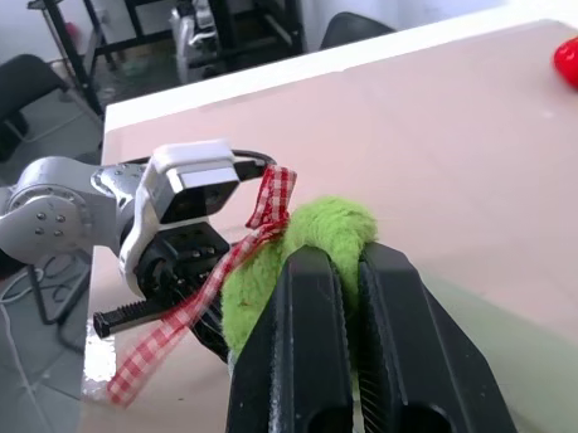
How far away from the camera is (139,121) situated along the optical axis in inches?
28.44

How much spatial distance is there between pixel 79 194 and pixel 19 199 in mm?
35

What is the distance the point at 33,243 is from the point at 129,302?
5.44 inches

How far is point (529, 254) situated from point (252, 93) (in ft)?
1.586

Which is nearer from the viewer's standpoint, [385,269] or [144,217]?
[385,269]

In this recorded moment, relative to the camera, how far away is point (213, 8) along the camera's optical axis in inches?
50.48

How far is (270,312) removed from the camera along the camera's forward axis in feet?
0.246

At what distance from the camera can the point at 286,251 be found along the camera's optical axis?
112 mm

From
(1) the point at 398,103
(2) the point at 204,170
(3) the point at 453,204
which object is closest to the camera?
(2) the point at 204,170

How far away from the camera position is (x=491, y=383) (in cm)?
6.4

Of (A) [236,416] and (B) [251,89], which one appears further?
(B) [251,89]

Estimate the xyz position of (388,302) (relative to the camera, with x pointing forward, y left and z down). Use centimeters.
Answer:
(7.2, -1.4, 1.2)

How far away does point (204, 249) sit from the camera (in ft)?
0.937

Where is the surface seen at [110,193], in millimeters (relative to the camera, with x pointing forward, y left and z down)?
(318, 115, -15)

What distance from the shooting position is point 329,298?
0.072 metres

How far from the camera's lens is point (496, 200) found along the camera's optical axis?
470 mm
